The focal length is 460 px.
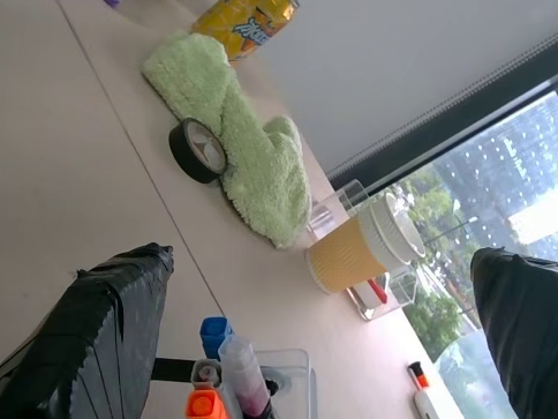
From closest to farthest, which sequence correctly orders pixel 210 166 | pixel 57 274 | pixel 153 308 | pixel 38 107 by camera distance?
pixel 153 308 → pixel 57 274 → pixel 38 107 → pixel 210 166

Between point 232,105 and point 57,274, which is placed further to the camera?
point 232,105

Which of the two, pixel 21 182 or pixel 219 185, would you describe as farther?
pixel 219 185

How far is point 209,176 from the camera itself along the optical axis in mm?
341

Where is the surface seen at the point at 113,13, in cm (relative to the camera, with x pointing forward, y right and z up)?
(35.9, -13.1, 15.5)

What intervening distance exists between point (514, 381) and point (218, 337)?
0.10 m

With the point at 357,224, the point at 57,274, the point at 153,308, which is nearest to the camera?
the point at 153,308

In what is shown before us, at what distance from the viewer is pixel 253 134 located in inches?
14.44

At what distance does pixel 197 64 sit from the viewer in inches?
14.20

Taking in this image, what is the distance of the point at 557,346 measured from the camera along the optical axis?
2.78 inches

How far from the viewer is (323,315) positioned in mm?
405

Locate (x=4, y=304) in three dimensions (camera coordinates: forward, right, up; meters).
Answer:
(0.172, -0.106, -0.037)

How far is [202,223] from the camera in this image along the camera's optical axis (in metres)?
0.32

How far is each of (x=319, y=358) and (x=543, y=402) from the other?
11.67 inches

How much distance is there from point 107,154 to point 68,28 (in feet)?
0.33

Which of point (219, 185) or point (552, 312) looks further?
point (219, 185)

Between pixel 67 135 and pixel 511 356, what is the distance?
0.24 metres

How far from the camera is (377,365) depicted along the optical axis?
459mm

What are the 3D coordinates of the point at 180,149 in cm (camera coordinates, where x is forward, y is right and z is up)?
(32.7, -7.1, 4.3)

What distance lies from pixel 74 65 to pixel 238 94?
5.26 inches

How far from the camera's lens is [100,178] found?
0.25 m

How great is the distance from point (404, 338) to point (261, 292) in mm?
321

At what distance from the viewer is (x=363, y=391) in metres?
0.39
